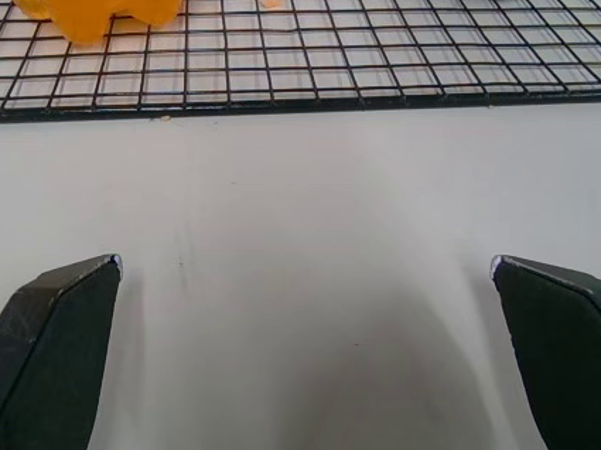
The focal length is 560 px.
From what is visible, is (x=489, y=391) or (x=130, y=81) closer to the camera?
(x=489, y=391)

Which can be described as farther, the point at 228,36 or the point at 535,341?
the point at 228,36

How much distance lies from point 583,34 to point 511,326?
0.473 feet

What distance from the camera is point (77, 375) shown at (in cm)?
7.8

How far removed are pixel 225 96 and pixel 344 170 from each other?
0.146 ft

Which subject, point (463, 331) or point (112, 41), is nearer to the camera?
point (463, 331)

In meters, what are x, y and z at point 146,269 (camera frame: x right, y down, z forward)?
(-0.033, 0.009, 0.116)

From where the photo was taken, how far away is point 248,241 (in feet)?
0.403

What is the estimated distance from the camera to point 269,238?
124 mm

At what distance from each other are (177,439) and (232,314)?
26 millimetres

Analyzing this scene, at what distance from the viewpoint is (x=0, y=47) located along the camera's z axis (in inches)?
6.76

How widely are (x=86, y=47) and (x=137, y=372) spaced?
11.8cm

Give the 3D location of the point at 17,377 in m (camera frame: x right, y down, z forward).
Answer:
(-0.032, 0.017, 0.061)

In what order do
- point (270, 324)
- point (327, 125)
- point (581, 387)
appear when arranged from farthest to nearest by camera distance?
point (327, 125) > point (270, 324) > point (581, 387)

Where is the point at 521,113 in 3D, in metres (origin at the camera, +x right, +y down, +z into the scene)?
(0.062, -0.031, 0.163)

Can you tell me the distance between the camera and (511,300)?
9.7 cm

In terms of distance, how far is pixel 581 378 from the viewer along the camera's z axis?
77 millimetres

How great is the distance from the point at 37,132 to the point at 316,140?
7.4 cm

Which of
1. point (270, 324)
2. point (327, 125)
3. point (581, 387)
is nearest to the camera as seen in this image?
point (581, 387)

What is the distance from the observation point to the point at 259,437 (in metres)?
0.094

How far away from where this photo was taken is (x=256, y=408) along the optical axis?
0.097m

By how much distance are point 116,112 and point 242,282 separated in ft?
0.217

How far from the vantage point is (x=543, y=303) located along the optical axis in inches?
3.46
